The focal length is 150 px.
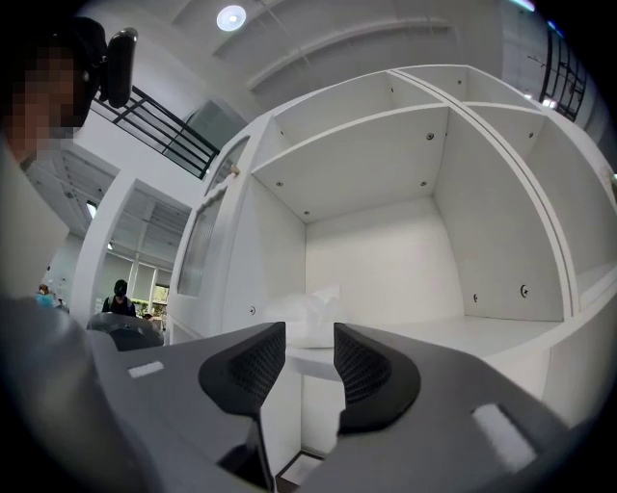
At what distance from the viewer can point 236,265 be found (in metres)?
0.222

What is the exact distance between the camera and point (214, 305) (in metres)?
0.176

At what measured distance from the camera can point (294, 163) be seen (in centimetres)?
26.2

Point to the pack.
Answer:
(306, 316)

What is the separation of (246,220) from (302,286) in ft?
0.748

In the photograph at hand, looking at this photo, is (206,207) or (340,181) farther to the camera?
(206,207)

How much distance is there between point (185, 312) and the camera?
0.217m

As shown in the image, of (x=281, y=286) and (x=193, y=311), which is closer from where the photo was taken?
(x=193, y=311)

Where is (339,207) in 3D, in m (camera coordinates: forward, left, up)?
(0.388, -0.086, 0.111)

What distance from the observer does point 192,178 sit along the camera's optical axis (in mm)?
1505

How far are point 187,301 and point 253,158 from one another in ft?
1.090

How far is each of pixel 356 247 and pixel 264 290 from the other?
0.811 feet

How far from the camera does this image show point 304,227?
1.501 feet

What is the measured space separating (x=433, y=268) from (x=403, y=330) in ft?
0.501

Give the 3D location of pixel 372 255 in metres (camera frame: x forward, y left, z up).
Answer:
(0.344, -0.159, -0.020)

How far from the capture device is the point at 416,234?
0.304 m

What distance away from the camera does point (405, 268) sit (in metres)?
0.297

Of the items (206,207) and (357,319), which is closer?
(357,319)
